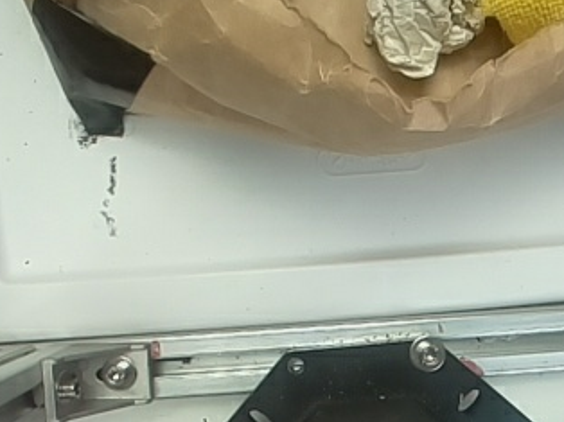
What is the Euclidean distance between the metal rail at column 229, row 354 and the white worktop at column 352, row 228 (inches)? Close to 3 inches.
Tell me how far into the scene the white worktop at column 352, row 228 sits, measured from the camera. [inches] It's 11 inches away.
Any idea how far the spot at column 482, row 345 is from the spot at column 349, row 94 (inches)? My estimate is 6 inches.
Report the point-to-point distance between the spot at column 257, row 263 and the spot at column 532, row 354. [inches] Best guess: 5 inches.
Depth reading at the metal rail at column 229, row 354 (inches)? It's 11 inches away.
Camera-to-spot at column 4, row 160 range (inches)? 11 inches from the camera.
